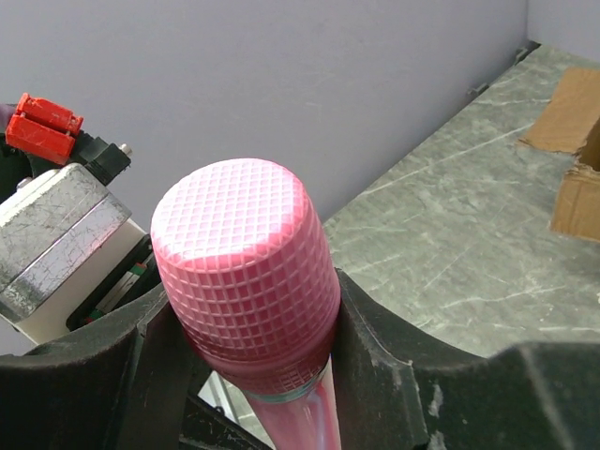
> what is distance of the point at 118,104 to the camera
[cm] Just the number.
43.1
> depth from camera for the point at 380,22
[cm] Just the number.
53.1
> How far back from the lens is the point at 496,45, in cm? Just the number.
66.1
